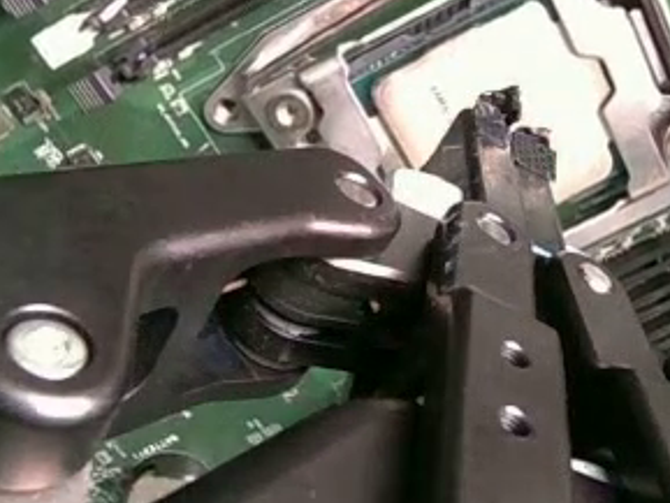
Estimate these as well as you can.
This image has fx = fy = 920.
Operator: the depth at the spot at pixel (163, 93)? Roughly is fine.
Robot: 19 centimetres
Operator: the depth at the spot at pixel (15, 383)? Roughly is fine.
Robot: 7 centimetres
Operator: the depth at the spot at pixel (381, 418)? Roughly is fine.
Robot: 9 centimetres
